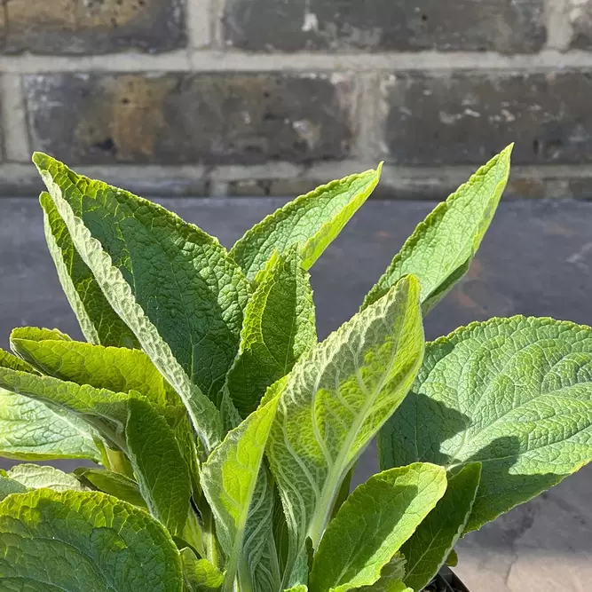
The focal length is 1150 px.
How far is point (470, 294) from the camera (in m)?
0.667
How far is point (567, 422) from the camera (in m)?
0.319
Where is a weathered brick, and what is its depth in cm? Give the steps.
Location: (189, 118)
Edge pixels: (29, 115), (349, 118)
Size in the image = √((349 - 29)² + (118 - 115)²) = 320 px
Actual size ≈ 21.3 cm
Distance = focal length × actual size / size in the image = 1150 × 21.3 / 320 = 76.5 cm
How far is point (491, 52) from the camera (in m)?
0.747
